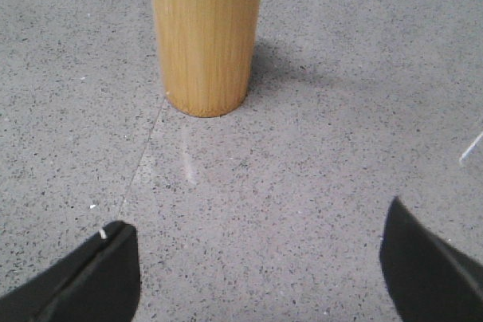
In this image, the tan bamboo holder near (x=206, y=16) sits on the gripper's left.
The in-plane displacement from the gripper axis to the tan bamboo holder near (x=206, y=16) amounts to 0.034 m left and 0.055 m up.
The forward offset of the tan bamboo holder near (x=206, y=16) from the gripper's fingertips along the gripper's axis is 0.179 m.
